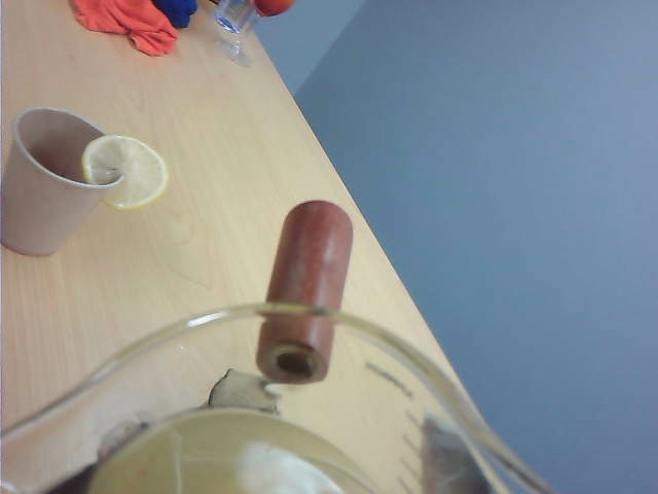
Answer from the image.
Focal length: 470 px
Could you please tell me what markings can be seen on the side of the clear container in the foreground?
It has a row of short lines that look like measuring marks.
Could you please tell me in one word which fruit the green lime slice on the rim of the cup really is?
Lemon
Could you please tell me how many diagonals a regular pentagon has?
A regular pentagon has five diagonals.
Depth of the lemon slice @ (125,172) from the viewer (centimeters)? Just the number.
34.4
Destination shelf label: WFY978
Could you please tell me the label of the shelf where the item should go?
The destination shelf label is WFY978.
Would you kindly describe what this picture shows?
A wooden-looking table against a blue-grey wall holds a cup with a lemon slice on its rim, a reddish cylinder and some cloth, with a clear container in the foreground.
